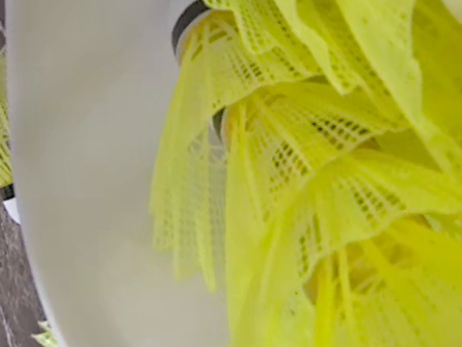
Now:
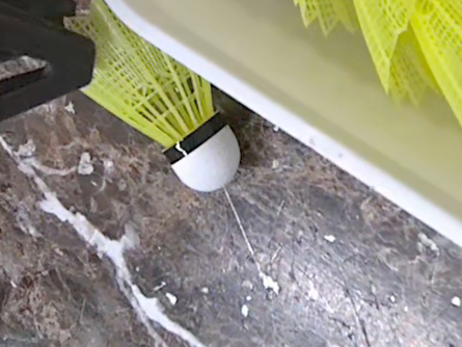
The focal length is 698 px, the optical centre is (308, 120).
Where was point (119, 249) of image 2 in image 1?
out of view
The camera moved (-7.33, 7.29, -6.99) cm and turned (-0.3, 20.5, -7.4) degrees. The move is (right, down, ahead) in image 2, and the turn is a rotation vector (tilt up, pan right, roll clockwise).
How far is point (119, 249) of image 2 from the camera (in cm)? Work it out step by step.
Match in image 1: out of view, so can't triangulate
Depth by eye ≈ 31.8 cm
